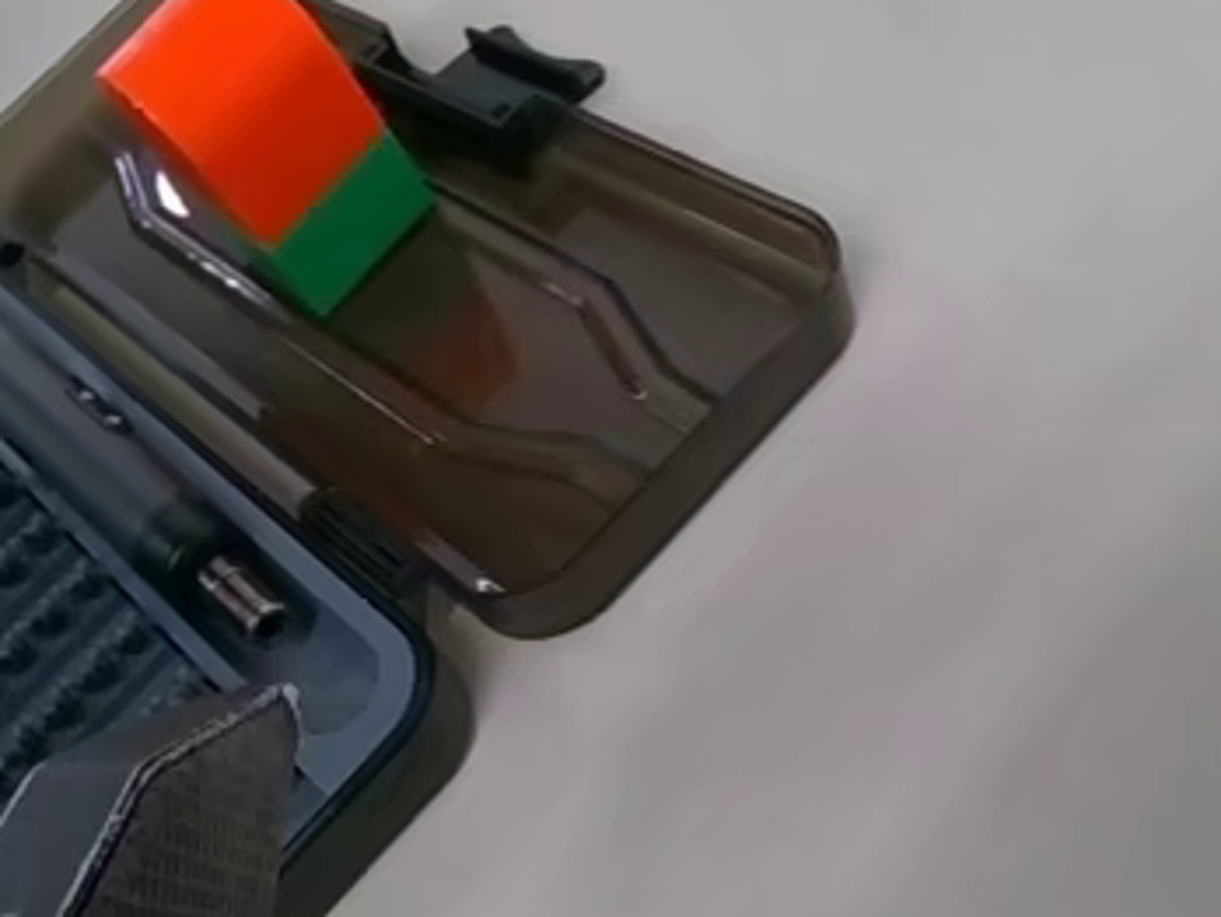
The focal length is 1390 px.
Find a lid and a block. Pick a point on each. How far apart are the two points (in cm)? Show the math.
Lid: pixel (610, 313), depth ≈ 23.7 cm
Block: pixel (229, 78), depth ≈ 23.3 cm
Gap across the image ≈ 7.6 cm
Depth gap = 23.7 − 23.3 = 0.4 cm
Total distance = √(gap across the image² + depth gap²) = √(7.6² + 0.4²) = 7.6 cm
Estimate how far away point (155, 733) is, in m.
0.08
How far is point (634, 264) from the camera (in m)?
0.24
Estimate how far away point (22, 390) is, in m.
0.25
